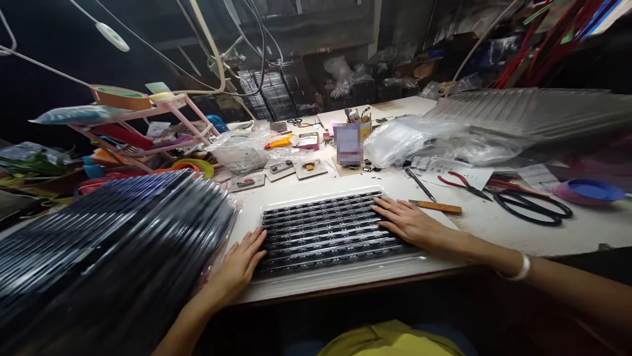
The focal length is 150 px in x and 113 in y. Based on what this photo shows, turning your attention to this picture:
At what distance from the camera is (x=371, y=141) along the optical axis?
58.4 centimetres

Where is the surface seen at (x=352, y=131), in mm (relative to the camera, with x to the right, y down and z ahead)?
(95, -190, 482)

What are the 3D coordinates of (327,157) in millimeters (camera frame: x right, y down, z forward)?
(20, -101, 605)

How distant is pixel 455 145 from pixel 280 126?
0.886 metres

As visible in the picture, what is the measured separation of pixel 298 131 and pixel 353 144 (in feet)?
1.743

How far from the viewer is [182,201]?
11.96 inches

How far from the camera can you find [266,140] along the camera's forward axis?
0.640 meters

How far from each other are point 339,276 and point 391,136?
1.714ft

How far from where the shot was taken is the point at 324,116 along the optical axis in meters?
0.963

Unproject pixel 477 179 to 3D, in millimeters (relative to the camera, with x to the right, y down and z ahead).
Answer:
(400, 10, 396)

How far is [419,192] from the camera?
1.316ft

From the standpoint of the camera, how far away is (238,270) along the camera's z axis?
10.06 inches

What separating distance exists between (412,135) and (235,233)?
0.601m

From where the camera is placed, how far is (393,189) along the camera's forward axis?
16.53 inches

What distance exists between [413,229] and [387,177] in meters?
0.235

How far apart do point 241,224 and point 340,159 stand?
372 mm

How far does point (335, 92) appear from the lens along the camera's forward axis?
7.132ft

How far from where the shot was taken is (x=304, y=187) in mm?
487
